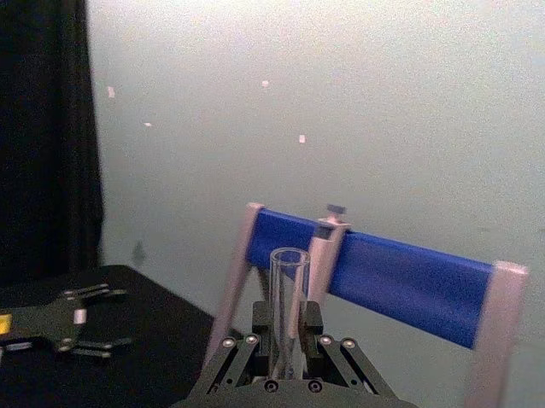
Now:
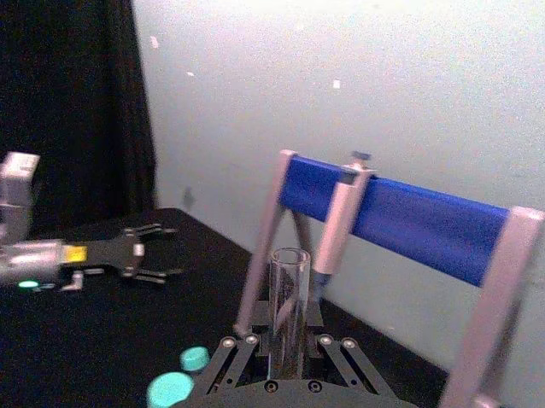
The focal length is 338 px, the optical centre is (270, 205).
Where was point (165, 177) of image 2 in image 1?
[113, 231]
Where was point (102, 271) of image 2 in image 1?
[29, 345]
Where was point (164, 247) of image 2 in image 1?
[110, 313]
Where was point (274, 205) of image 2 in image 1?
[241, 260]
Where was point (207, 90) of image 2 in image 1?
[165, 141]
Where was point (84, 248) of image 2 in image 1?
[8, 317]
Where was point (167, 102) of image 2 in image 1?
[121, 152]
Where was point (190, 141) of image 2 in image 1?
[144, 193]
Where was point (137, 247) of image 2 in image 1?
[78, 313]
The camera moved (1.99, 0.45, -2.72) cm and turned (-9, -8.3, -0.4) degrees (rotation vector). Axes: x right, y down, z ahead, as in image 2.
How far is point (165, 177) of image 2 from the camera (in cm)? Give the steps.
Match in image 1: (113, 231)
Lens distortion: small
Without the rotation = (113, 231) rotated by (9, 8.3, 0.4) degrees = (169, 177)
Shift in x = 169 - 165 = 4 px, too small to triangulate
Estimated depth ≈ 101.4 cm
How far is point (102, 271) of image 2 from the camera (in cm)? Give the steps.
Match in image 1: (29, 345)
Lens distortion: small
Without the rotation = (29, 345) rotated by (9, 8.3, 0.4) degrees = (105, 276)
Shift in y = 276 - 271 = 5 px, too small to triangulate
Estimated depth ≈ 43.5 cm
